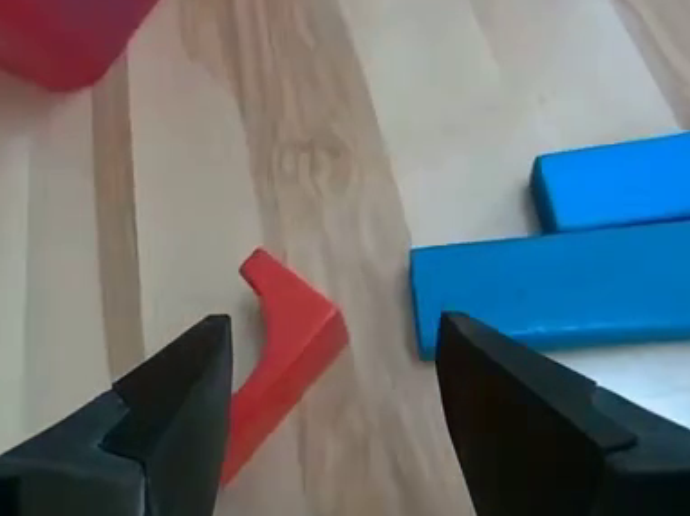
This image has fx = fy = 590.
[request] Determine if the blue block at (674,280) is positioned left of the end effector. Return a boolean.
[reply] False
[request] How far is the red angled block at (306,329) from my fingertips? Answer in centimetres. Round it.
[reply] 4
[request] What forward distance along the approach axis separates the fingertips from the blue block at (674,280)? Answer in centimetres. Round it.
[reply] 4
